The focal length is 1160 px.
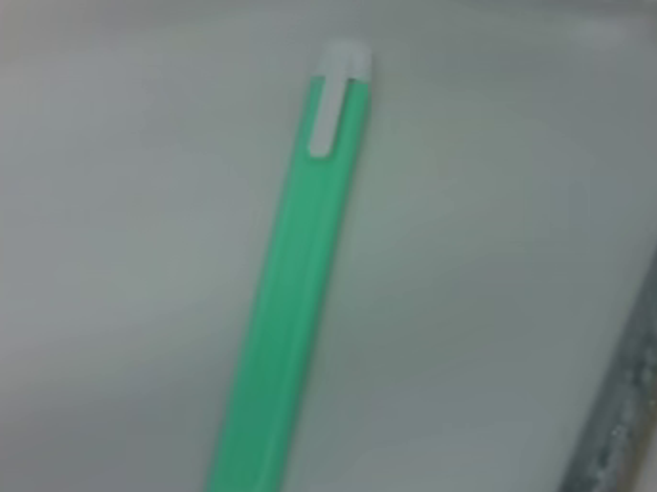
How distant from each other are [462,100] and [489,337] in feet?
0.222

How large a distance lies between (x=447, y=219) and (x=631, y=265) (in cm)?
4.6

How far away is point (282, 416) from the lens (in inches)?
10.17

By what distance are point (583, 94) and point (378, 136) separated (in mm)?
54

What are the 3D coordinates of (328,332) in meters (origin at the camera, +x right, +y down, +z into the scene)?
(0.000, 0.020, 0.274)

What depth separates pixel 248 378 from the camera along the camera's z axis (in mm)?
263

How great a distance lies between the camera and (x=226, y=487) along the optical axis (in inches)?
9.95

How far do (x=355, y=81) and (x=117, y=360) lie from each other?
0.091 m

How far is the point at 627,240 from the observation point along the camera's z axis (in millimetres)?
275

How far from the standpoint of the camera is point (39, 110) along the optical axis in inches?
12.45

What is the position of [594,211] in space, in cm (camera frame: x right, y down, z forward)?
(6.5, -0.8, 28.0)

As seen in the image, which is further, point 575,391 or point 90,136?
point 90,136

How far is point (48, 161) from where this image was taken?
308mm

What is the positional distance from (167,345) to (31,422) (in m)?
0.035

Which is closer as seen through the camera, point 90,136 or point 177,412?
point 177,412

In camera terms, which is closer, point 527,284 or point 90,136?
point 527,284

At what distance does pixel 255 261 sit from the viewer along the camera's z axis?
0.937 ft

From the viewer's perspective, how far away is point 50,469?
267mm

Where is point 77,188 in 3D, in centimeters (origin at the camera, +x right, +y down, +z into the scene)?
(-6.4, -1.5, 30.3)

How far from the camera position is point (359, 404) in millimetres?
264

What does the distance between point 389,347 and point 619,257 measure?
0.193ft
